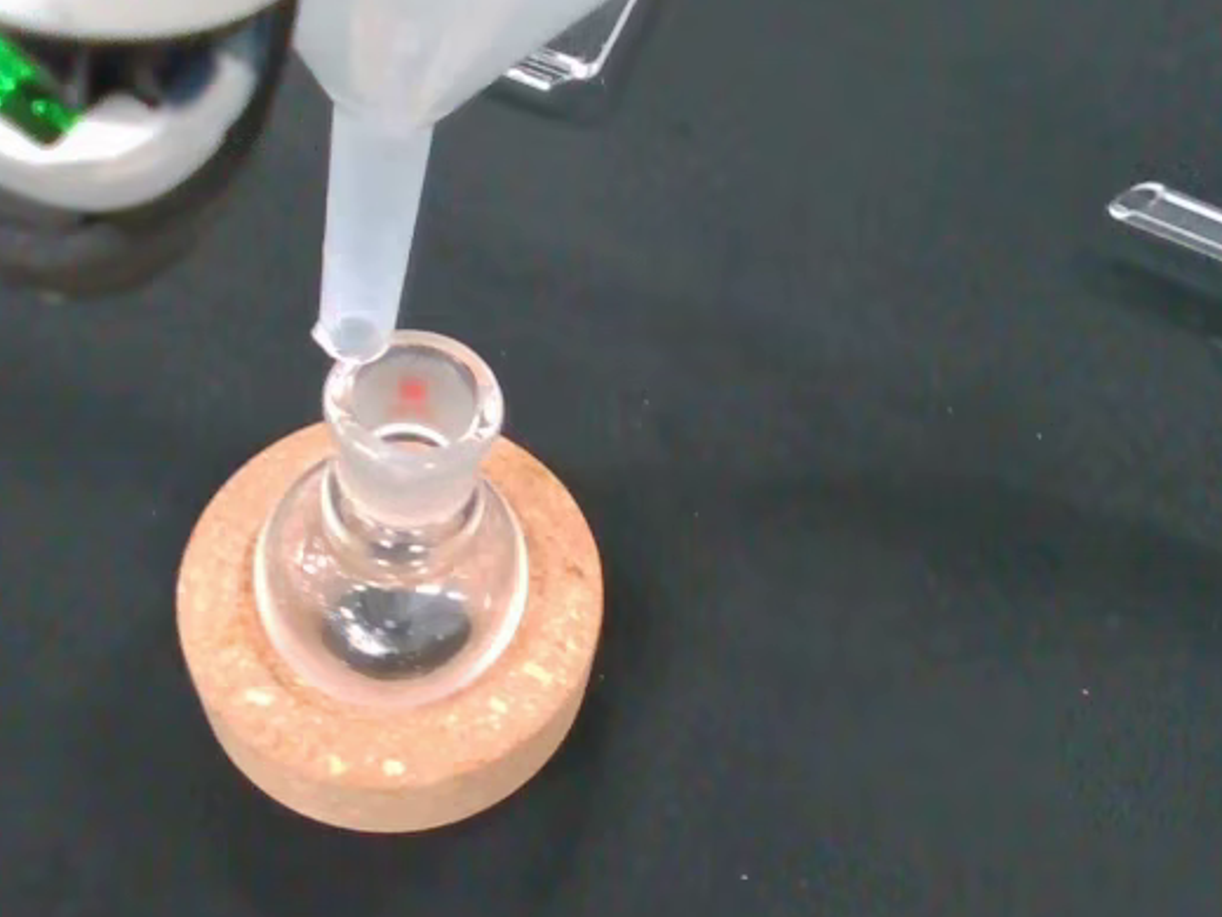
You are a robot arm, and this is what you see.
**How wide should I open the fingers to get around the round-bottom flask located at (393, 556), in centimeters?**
4.4 centimeters

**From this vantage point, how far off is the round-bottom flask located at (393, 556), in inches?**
Close to 9.7 inches.

